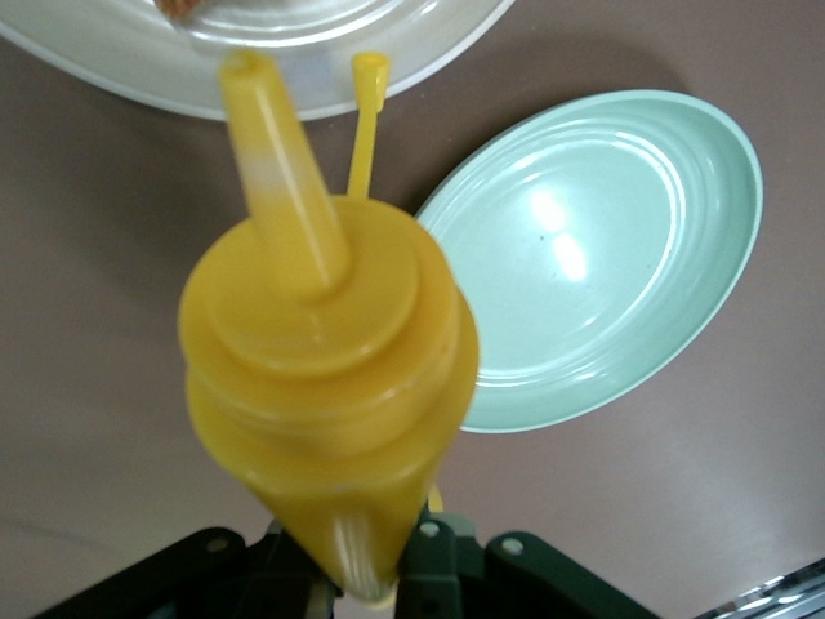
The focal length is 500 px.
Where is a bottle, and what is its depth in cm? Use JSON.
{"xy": [330, 342], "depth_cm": 7.6}
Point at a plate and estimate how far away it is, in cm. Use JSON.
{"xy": [597, 231], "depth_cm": 25.3}
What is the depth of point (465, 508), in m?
0.410
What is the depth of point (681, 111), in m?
0.200
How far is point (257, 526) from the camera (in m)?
0.347
